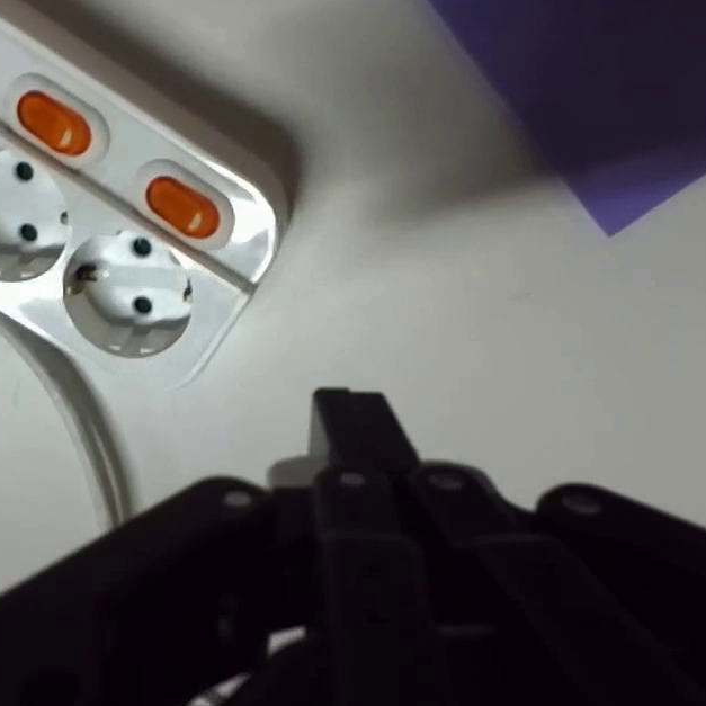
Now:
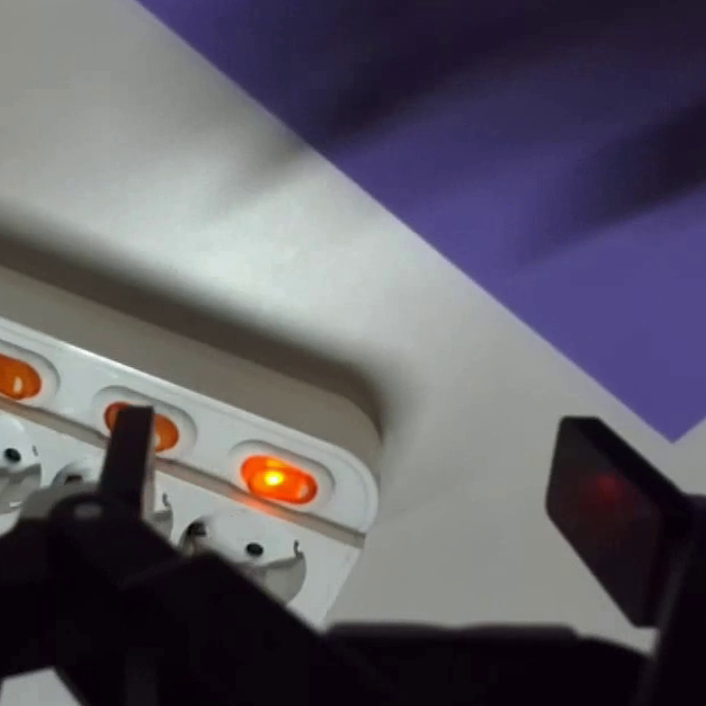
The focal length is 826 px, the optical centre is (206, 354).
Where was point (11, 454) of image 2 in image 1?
out of view
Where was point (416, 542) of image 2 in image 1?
[305, 332]
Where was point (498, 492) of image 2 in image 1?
[393, 286]
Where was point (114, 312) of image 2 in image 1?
[46, 23]
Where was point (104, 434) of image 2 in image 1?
[13, 128]
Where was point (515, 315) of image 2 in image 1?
[441, 90]
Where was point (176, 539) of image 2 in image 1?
[68, 268]
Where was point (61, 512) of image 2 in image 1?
on the gripper
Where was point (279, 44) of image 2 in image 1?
out of view
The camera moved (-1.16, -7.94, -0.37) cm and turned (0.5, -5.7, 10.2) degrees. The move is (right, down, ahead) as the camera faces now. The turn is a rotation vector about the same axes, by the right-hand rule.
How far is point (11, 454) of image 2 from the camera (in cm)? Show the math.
Match in image 1: out of view, so can't triangulate
Depth by eye ≈ 27.8 cm
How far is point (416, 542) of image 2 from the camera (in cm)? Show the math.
Match in image 1: (305, 332)
Lens distortion: small
With the camera's turn undone = (305, 332) rotated by (-0.5, 5.7, -10.2) degrees = (384, 314)
Shift in y = 314 − 542 = -228 px
Pixels from centre = 314 − 354 = -40 px
Depth = (focal length × move down − pixels from centre × move ahead) ÷ shift = (826 × (-7.94) − (-40) × (-0.37)) ÷ (-228) = (-6558.44 − 14.8) ÷ (-228) = -6573.24 ÷ (-228) = 28.8 cm
